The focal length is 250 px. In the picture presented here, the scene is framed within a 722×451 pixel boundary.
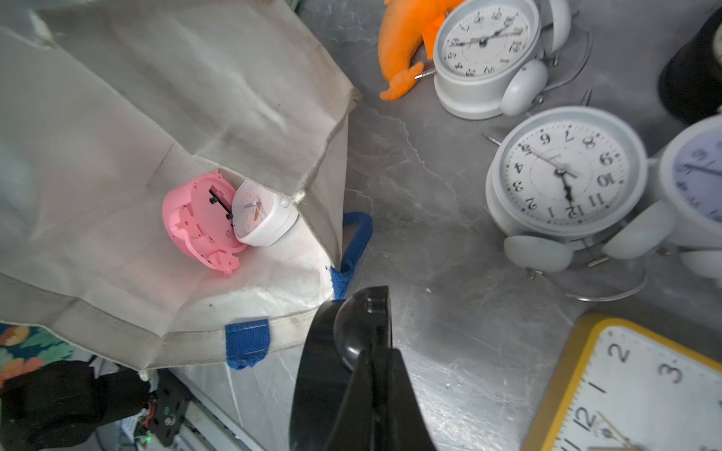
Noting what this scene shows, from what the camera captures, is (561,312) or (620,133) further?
(561,312)

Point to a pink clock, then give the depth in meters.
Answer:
[200, 222], 0.300 meters

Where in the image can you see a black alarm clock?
(343,335)

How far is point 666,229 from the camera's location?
165 millimetres

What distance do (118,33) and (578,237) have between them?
0.318 m

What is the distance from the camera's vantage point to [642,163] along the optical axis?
171mm

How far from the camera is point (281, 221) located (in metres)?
0.330

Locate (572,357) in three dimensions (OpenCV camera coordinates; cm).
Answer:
(14.9, 9.5, 18.7)

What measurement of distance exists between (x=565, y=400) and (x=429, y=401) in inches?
4.75

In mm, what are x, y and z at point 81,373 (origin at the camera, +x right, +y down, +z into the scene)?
(-398, 197, 346)

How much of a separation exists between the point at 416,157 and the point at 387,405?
0.280 metres

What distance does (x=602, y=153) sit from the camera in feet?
0.607

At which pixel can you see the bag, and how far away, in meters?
[156, 98], 0.140 meters

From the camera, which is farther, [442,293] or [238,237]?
[238,237]

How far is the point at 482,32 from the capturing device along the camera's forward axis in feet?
0.879

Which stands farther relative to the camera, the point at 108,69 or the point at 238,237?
the point at 238,237

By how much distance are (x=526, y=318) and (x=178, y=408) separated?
1.648 feet

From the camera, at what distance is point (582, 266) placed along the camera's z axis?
0.736 ft

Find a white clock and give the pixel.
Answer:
(262, 218)

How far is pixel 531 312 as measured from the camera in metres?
0.232

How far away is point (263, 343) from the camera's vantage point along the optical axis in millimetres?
262
